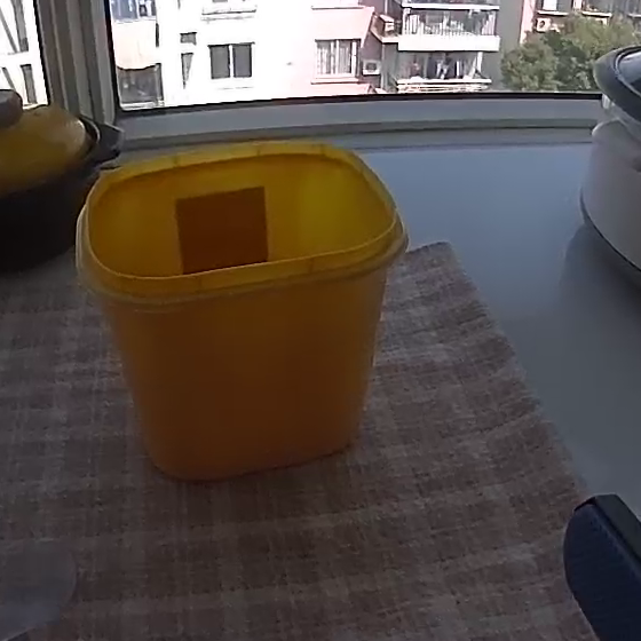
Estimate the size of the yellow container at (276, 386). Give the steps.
True size ≈ 17.1 cm
Edge pixels: (220, 148), (286, 464)
Size in the image = √((286 - 220)² + (464 - 148)²) = 323 px
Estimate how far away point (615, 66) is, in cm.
48.3
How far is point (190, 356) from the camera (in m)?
0.302
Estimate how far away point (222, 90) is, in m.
0.711
